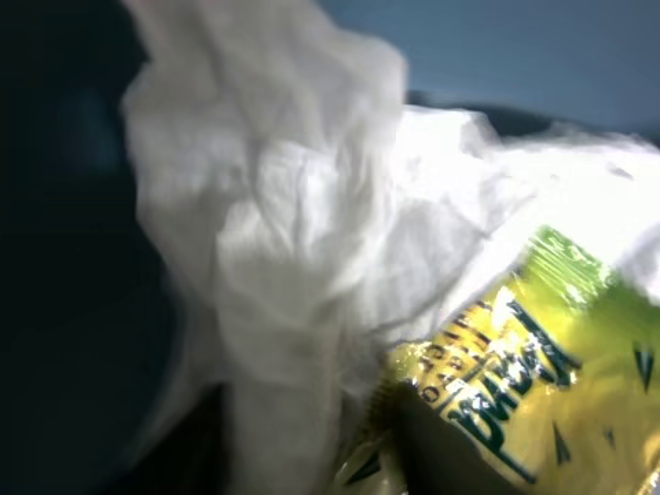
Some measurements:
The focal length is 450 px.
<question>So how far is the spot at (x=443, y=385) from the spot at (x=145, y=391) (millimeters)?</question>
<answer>approximately 64 millimeters</answer>
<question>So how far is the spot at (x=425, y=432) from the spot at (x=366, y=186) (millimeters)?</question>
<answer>approximately 48 millimeters</answer>
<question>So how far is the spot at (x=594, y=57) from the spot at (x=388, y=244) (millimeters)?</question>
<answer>approximately 71 millimeters</answer>
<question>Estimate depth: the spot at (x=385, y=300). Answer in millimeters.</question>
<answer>approximately 89 millimeters</answer>
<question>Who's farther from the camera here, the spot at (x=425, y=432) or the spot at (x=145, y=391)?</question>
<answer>the spot at (x=145, y=391)</answer>
